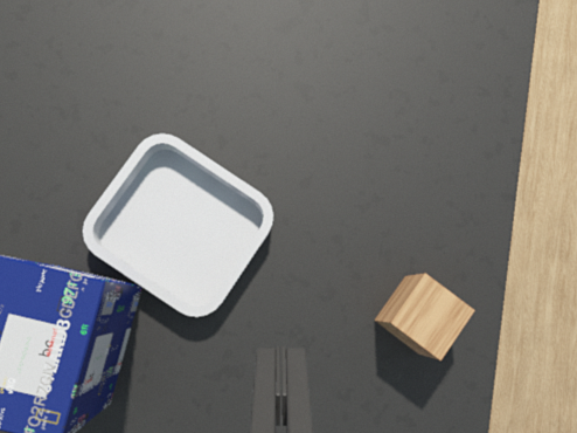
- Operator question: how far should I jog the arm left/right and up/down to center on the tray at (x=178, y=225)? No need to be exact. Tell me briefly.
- That's 6 cm to the left and 2 cm up.
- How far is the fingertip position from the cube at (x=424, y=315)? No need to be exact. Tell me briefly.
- Distance is 12 cm.
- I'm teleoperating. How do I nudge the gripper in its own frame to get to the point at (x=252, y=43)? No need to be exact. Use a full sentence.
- That's 2 cm to the left, 12 cm up and 19 cm forward.
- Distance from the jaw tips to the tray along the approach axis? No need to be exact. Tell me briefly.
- About 13 cm along the axis.
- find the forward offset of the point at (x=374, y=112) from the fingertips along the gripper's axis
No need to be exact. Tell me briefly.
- Around 17 cm to go.
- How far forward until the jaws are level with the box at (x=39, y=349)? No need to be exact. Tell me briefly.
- 2 cm ahead.
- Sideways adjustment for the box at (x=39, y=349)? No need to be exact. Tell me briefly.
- My estimate is 10 cm to the left.
